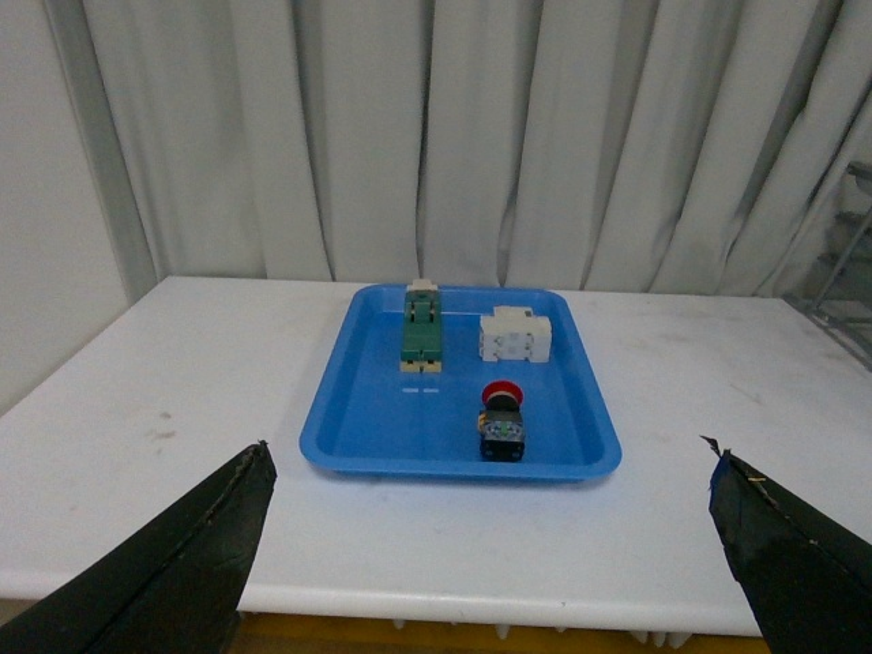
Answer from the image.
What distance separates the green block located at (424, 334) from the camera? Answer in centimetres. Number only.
58.7
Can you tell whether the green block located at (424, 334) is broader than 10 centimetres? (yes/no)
no
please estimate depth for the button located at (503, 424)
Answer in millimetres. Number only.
461
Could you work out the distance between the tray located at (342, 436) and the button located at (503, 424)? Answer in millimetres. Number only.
145
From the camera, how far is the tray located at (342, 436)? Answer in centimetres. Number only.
48.9
